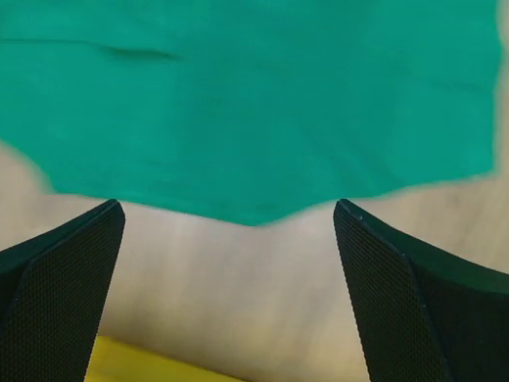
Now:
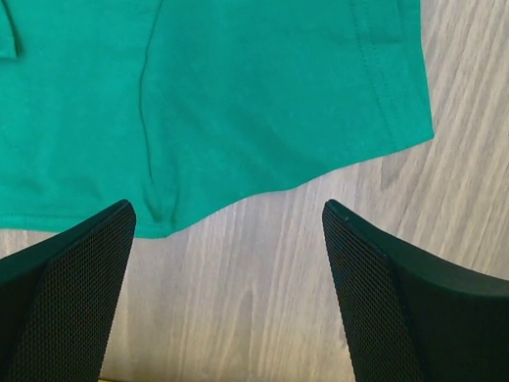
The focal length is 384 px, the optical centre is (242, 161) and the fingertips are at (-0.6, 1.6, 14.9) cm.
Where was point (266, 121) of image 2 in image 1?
[366, 140]
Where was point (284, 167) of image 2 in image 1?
[370, 178]
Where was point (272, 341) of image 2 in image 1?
[326, 336]
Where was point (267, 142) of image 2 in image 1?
[362, 156]
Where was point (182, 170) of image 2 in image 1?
[288, 170]
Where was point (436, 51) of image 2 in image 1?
out of view
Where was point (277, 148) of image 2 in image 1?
[369, 161]
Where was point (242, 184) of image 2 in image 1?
[334, 188]
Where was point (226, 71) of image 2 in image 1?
[346, 97]
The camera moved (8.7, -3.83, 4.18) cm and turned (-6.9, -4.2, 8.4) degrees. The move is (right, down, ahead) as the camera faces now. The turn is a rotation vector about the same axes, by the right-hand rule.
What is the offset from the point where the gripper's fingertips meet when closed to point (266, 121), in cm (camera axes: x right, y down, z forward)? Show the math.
Match in image 1: (366, 140)
Lens distortion: small
Without the rotation = (366, 140) rotated by (6.9, 4.2, -8.4) degrees = (392, 71)
Disparity in x = 392 - 266 = 126 px
Pixels from centre = 392 - 242 = 150 px
Depth = (focal length × move right - pixels from centre × move ahead) / disparity = (384 × 8.7 - 150 × 4.18) / 126 = (3340.8 - 627) / 126 = 2713.8 / 126 = 21.5 cm
Right of the camera = (x - centre x) × depth / focal length = (266 - 242) × 21.5 / 384 = 1.3 cm
Down from the camera = (y - centre y) × depth / focal length = (121 - 161) × 21.5 / 384 = -2.2 cm
From the fingertips = (right, down, depth) - fingertips = (1.3, -2.2, 21.5) - (-0.6, 1.6, 14.9) = (1.9, -3.8, 6.6) cm
If I closed now, would that point be between the fingertips? no
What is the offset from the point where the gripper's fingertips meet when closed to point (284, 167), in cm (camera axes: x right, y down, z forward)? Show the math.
Match in image 1: (370, 178)
Lens distortion: small
Without the rotation = (370, 178) rotated by (6.9, 4.2, -8.4) degrees = (400, 110)
Disparity in x = 400 - 284 = 116 px
Pixels from centre = 400 - 242 = 158 px
Depth = (focal length × move right - pixels from centre × move ahead) / disparity = (384 × 8.7 - 158 × 4.18) / 116 = (3340.8 - 660.44) / 116 = 2680.36 / 116 = 23.1 cm
Right of the camera = (x - centre x) × depth / focal length = (284 - 242) × 23.1 / 384 = 2.5 cm
Down from the camera = (y - centre y) × depth / focal length = (167 - 161) × 23.1 / 384 = 0.4 cm
From the fingertips = (right, down, depth) - fingertips = (2.5, 0.4, 23.1) - (-0.6, 1.6, 14.9) = (3.1, -1.2, 8.2) cm
If I closed now, would that point be between the fingertips? no
